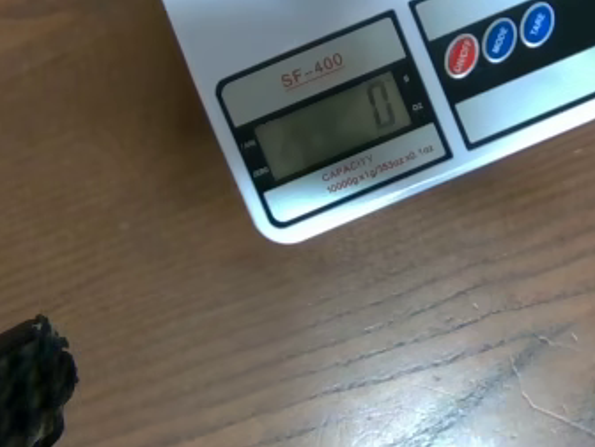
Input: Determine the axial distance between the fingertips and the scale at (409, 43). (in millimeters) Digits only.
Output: 125
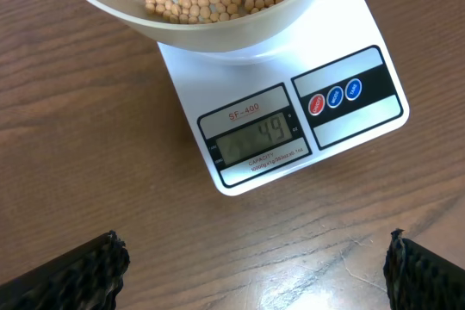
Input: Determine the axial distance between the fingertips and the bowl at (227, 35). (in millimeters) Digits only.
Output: 69
